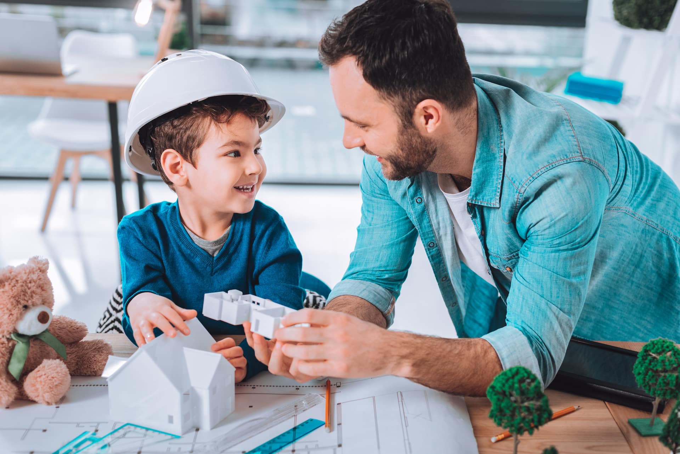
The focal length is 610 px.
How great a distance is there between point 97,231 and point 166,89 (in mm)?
2461

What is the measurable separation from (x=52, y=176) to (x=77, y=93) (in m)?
0.95

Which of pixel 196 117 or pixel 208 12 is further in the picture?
pixel 208 12

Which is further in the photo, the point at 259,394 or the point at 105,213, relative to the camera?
the point at 105,213

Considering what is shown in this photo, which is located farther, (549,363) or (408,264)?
(408,264)

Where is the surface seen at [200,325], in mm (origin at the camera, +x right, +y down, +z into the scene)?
(-224, 159, 976)

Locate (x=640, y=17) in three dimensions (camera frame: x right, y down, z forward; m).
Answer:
(1.29, -0.90, 2.60)

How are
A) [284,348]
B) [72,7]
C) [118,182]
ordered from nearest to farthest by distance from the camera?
[284,348] < [118,182] < [72,7]

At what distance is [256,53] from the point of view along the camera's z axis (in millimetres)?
3922

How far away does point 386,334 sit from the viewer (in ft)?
2.95

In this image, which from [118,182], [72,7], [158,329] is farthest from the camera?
[72,7]

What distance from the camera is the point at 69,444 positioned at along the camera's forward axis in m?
0.82

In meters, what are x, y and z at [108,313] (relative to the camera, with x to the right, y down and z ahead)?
(-0.53, 0.20, 1.41)

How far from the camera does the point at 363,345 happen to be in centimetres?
87

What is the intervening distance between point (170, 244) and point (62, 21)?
9.74 feet

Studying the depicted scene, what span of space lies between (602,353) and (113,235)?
279 cm

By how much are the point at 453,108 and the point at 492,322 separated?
632mm

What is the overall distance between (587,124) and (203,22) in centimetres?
313

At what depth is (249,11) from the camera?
12.4 feet

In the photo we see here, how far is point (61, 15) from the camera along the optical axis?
3.55 metres

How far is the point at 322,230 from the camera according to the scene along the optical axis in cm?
344

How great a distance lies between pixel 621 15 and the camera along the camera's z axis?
2.69m

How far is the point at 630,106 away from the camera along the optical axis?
2.69 metres
